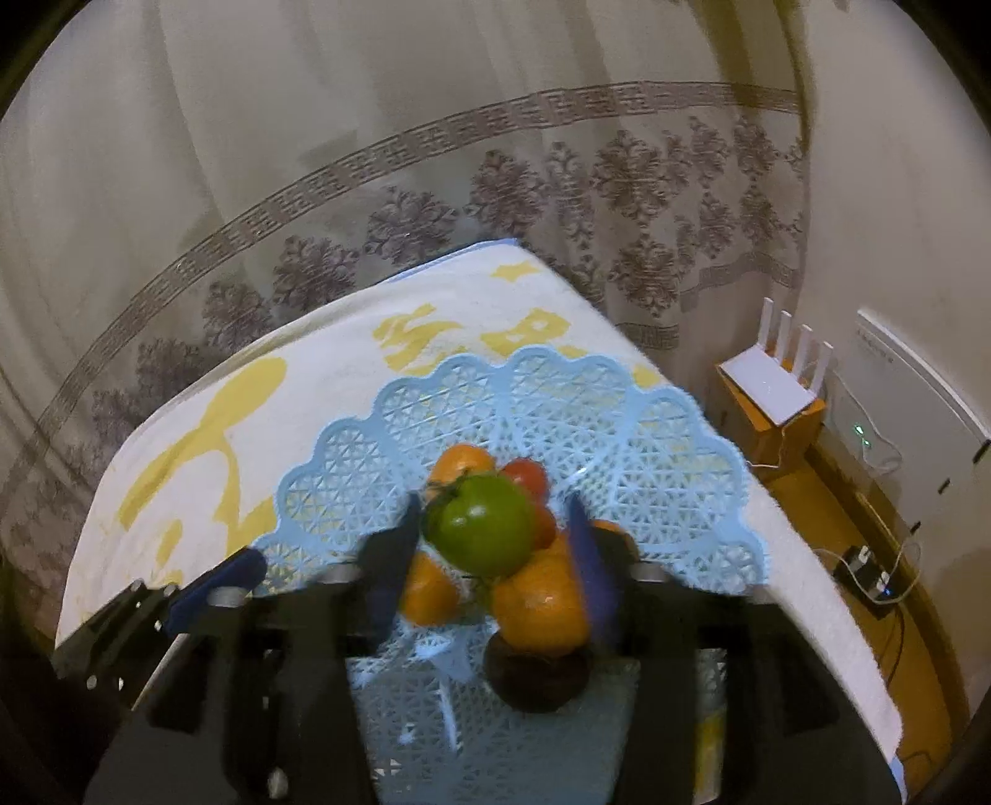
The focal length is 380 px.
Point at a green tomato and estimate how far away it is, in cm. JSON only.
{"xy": [480, 524], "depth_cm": 10.1}
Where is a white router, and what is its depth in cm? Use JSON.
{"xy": [775, 389], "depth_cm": 69.7}
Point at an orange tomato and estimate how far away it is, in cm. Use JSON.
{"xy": [432, 599], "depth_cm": 13.8}
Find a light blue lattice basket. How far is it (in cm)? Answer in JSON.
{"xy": [648, 468], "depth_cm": 16.7}
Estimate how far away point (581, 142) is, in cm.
39.0
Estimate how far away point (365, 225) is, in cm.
48.3
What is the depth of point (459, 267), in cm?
42.0
